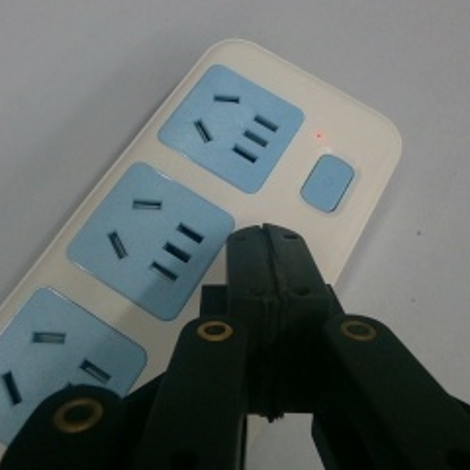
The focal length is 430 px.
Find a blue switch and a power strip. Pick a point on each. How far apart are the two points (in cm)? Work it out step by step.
Blue switch: pixel (331, 175), depth ≈ 12.6 cm
Power strip: pixel (259, 149), depth ≈ 12.6 cm
Gap across the image ≈ 2.3 cm
Depth gap = 12.6 - 12.6 = 0.0 cm
Straight-line distance = √(gap across the image² + depth gap²) = √(2.3² + 0.0²) = 2.3 cm
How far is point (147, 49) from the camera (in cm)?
17.0
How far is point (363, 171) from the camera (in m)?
0.128
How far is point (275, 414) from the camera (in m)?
0.083
